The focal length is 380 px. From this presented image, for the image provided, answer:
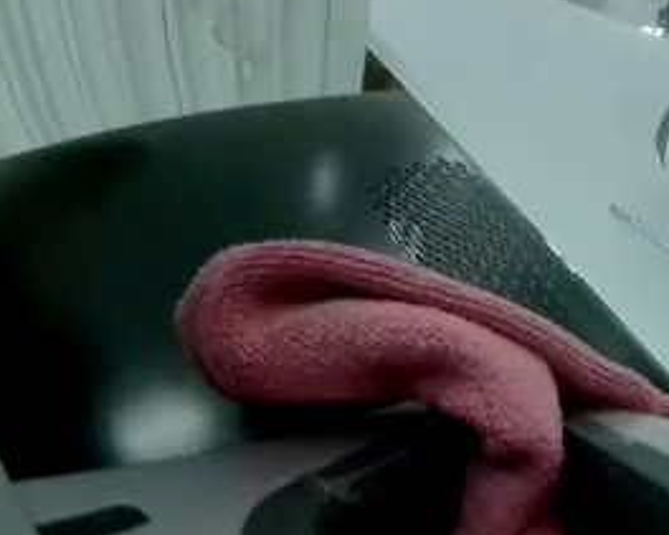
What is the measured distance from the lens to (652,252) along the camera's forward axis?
0.890 meters

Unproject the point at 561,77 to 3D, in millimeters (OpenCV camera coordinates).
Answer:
(1082, -973, 1532)

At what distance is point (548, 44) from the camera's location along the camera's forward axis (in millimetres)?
1772

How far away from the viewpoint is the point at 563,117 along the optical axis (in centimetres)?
130.3

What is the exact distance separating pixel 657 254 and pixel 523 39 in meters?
1.593

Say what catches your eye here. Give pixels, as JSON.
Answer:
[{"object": "bunched pink-red terry cloth", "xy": [381, 325]}]

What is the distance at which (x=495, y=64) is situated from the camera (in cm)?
153.0

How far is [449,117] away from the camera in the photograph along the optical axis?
126.6 centimetres

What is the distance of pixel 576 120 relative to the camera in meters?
1.294

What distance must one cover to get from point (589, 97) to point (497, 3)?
125.5 cm

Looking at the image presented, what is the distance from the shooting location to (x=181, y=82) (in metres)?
1.858

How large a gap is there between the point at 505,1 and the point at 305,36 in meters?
1.642

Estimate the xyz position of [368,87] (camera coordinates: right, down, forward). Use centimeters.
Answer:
(14.5, -102.5, 209.3)

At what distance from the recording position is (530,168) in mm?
1106
